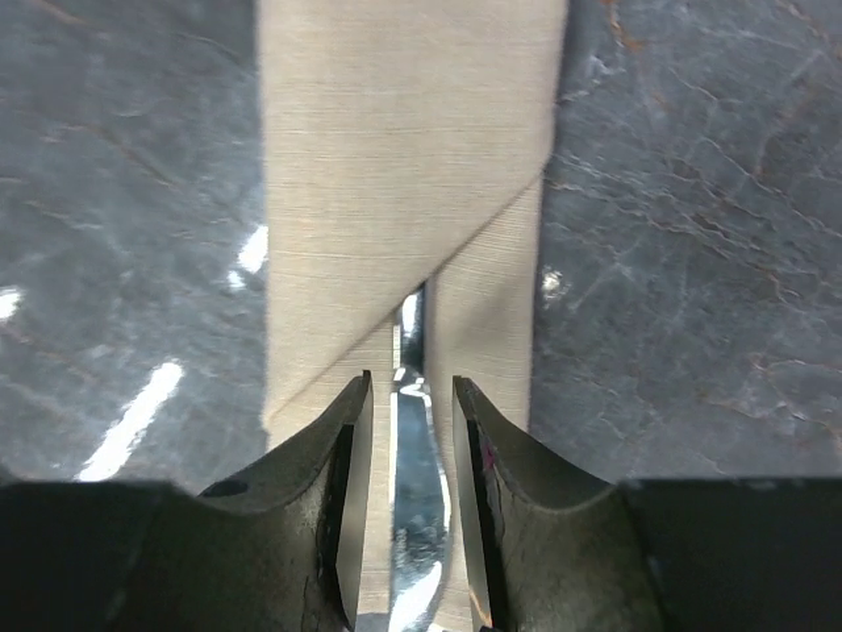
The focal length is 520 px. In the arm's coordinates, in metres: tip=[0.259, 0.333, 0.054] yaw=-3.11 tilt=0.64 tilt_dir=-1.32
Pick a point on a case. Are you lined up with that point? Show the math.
Case: pixel (395, 158)
Going straight down, the gripper lands at: (419, 371)
Offset right in the image ≈ -0.005 m
Offset up in the image ≈ 0.064 m
Image right, in the arm's axes = (cos(yaw), sin(yaw)) = (cos(-3.11), sin(-3.11)) = (-1.000, -0.032)
Image up, in the arm's axes = (-sin(yaw), cos(yaw)) = (0.032, -1.000)
Move = offset right · image right + offset up · image up = -0.005 · (-1.000, -0.032) + 0.064 · (0.032, -1.000) = (0.007, -0.064) m
New position = tip + move = (0.259, 0.333) + (0.007, -0.064) = (0.266, 0.269) m
Distance to move = √(0.007² + (-0.064)²) = 0.064 m
Lined up (within 0.02 m)? 0.064 ≥ 0.02, so no
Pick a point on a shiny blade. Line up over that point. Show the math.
Shiny blade: pixel (419, 527)
Going straight down, the gripper lands at: (419, 371)
Offset right in the image ≈ -0.001 m
Offset up in the image ≈ -0.060 m
Image right, in the arm's axes = (cos(yaw), sin(yaw)) = (cos(-3.11), sin(-3.11)) = (-1.000, -0.032)
Image up, in the arm's axes = (-sin(yaw), cos(yaw)) = (0.032, -1.000)
Move = offset right · image right + offset up · image up = -0.001 · (-1.000, -0.032) + (-0.060) · (0.032, -1.000) = (-0.001, 0.060) m
New position = tip + move = (0.259, 0.333) + (-0.001, 0.060) = (0.258, 0.393) m
Distance to move = √((-0.001)² + 0.060²) = 0.060 m
Lined up to begin with (within 0.02 m)? 0.060 ≥ 0.02, so no
